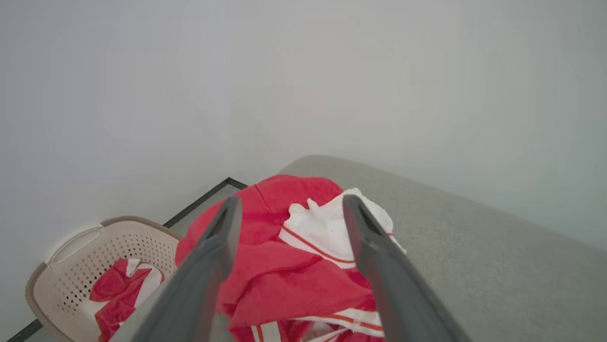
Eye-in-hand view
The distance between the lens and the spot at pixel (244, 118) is 71 cm.
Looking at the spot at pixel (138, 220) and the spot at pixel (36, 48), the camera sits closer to the spot at pixel (36, 48).
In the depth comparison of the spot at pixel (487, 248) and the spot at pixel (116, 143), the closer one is the spot at pixel (487, 248).
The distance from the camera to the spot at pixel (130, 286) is 52 cm.
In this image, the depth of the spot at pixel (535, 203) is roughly 53 cm.
